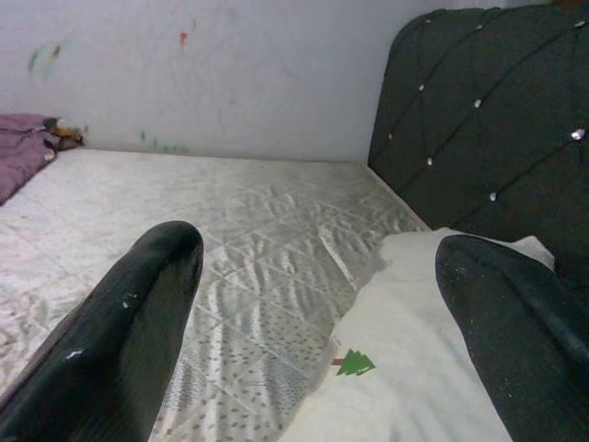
Looking at the point at <446, 213> and the point at <244, 299>, what sits nearer the lens is the point at <244, 299>.
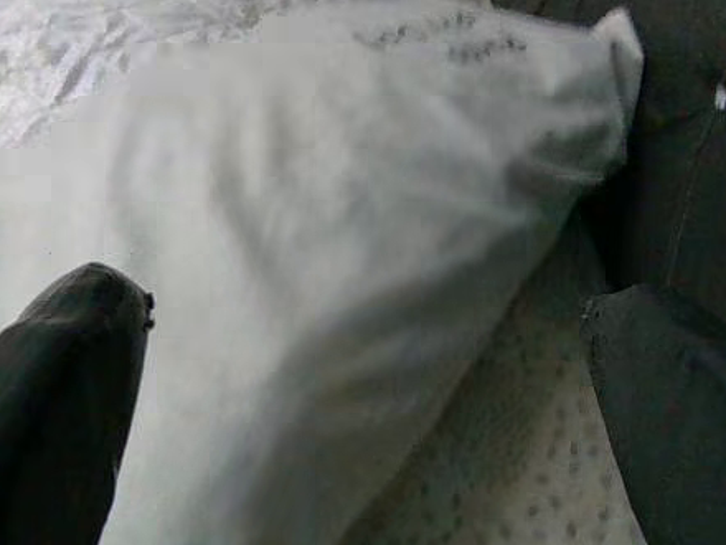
Looking at the point at <246, 12> and the point at <639, 473>, what sits nearer the lens is the point at <639, 473>.
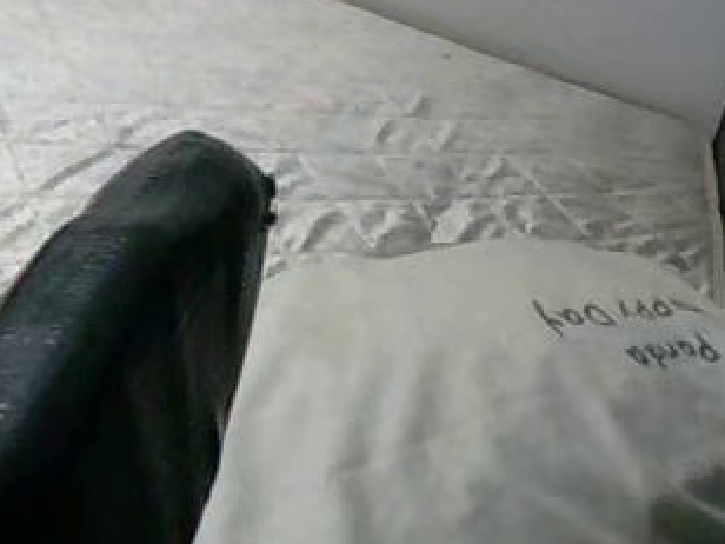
Looking at the point at <566, 321> and the point at <36, 154>, what sits nearer the lens is the point at <566, 321>.
